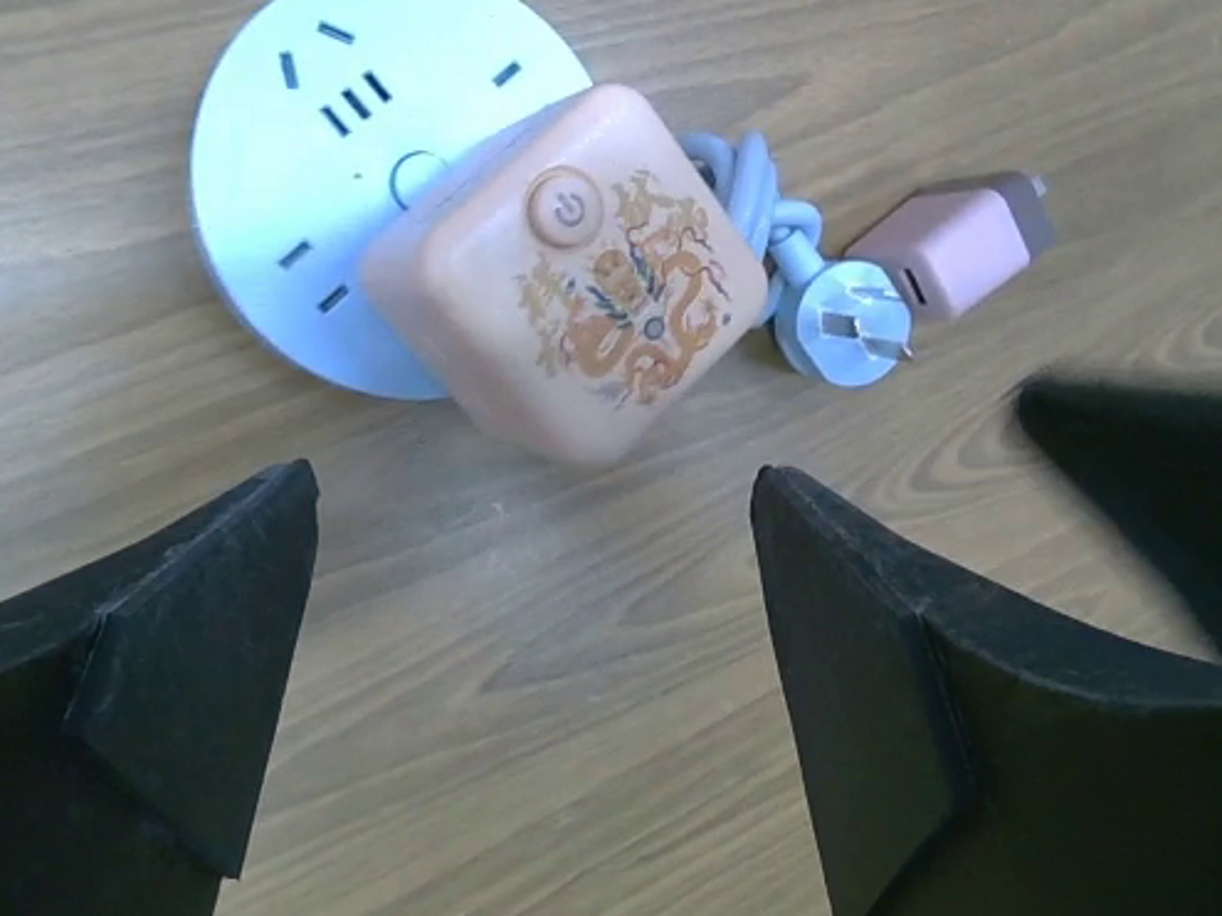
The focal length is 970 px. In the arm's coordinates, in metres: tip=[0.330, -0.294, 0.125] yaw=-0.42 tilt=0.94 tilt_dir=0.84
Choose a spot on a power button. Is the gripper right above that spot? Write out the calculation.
Power button: at (561, 203)
Spot straight below the gripper: (387, 436)
Error right in the image ≈ 0.012 m
Error up in the image ≈ 0.047 m
Image right, in the arm's axes = (cos(yaw), sin(yaw)) = (cos(-0.42), sin(-0.42)) = (0.913, -0.408)
Image up, in the arm's axes = (-sin(yaw), cos(yaw)) = (0.408, 0.913)
Move = error right × image right + error up × image up = 0.012 × (0.913, -0.408) + 0.047 × (0.408, 0.913) = (0.030, 0.038) m
Target = tip + move = (0.330, -0.294) + (0.030, 0.038) = (0.360, -0.256) m
Length of the move = √(0.030² + 0.038²) = 0.048 m
Lined up (within 0.02 m)? 0.048 ≥ 0.02, so no
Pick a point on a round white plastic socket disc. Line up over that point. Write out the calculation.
Round white plastic socket disc: at (381, 67)
Spot straight below the gripper: (387, 436)
Error right in the image ≈ -0.008 m
Error up in the image ≈ 0.085 m
Image right, in the arm's axes = (cos(yaw), sin(yaw)) = (cos(-0.42), sin(-0.42)) = (0.913, -0.408)
Image up, in the arm's axes = (-sin(yaw), cos(yaw)) = (0.408, 0.913)
Move = error right × image right + error up × image up = -0.008 × (0.913, -0.408) + 0.085 × (0.408, 0.913) = (0.027, 0.081) m
Target = tip + move = (0.330, -0.294) + (0.027, 0.081) = (0.357, -0.213) m
Length of the move = √(0.027² + 0.081²) = 0.085 m
Lined up before the move (within 0.02 m)? 0.085 ≥ 0.02, so no
